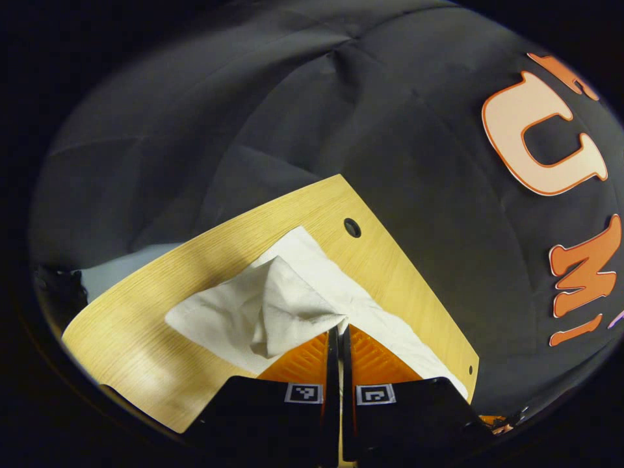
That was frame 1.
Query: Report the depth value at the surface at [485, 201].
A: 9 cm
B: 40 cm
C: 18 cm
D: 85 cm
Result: B: 40 cm
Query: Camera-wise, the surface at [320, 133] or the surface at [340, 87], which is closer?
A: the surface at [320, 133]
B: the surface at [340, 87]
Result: B: the surface at [340, 87]
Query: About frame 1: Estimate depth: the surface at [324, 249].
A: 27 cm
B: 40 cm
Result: B: 40 cm
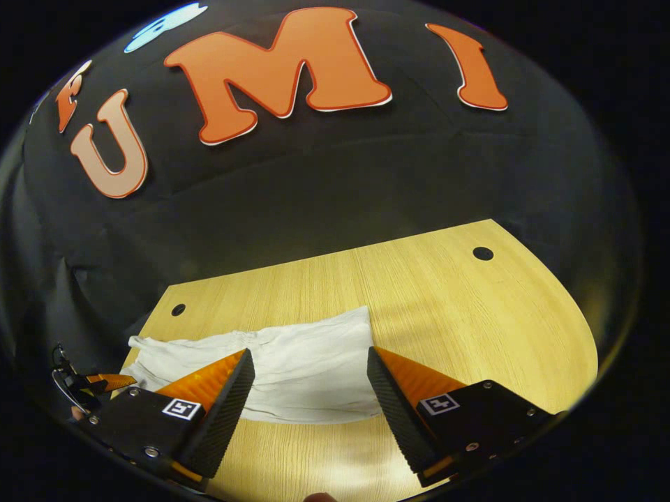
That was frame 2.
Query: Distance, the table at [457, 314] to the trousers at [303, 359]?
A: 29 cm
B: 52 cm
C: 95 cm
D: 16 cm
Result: A: 29 cm
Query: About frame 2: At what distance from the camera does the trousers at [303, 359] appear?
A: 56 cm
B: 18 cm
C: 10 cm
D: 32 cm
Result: D: 32 cm
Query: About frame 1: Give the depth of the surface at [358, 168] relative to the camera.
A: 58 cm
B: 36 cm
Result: A: 58 cm
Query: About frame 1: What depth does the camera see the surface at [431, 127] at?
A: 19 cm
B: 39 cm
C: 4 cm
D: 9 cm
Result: B: 39 cm
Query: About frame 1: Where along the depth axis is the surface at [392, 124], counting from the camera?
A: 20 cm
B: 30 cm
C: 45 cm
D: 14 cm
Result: C: 45 cm
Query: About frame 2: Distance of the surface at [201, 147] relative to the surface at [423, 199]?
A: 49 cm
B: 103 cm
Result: A: 49 cm
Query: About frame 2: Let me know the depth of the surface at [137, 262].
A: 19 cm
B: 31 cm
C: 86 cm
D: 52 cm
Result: D: 52 cm
